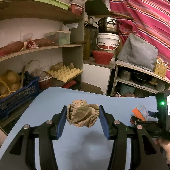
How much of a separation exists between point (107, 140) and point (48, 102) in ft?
0.849

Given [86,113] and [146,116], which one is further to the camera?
[146,116]

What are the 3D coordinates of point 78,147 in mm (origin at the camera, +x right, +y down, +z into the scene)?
(-16, 161, 161)

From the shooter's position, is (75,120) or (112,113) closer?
(75,120)

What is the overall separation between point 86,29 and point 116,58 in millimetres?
543

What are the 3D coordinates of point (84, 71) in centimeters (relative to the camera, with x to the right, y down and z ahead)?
(-0.7, -14.3, 87.1)

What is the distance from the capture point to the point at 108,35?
0.803m

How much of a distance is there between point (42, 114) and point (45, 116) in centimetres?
2.1

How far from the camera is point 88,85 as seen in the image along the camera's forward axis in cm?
91.4

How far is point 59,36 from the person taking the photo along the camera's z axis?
51.9cm

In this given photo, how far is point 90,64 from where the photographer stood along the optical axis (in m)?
0.807

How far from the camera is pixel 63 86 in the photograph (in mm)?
706

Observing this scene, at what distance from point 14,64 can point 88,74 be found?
28.17 inches

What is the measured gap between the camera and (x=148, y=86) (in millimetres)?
763

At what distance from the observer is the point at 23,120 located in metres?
0.206

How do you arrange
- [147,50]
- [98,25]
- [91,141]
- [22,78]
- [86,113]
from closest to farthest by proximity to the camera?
[86,113] → [91,141] → [22,78] → [147,50] → [98,25]

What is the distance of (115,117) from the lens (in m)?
0.250

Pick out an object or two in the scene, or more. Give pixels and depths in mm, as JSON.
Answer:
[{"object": "blue table", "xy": [51, 99], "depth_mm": 317}, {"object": "yellow egg tray", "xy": [65, 73], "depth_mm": 722}, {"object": "crumpled brown paper ball", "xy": [82, 113], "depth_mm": 97}, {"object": "white bucket", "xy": [107, 41], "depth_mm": 845}, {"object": "red basket", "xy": [102, 57], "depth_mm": 758}]
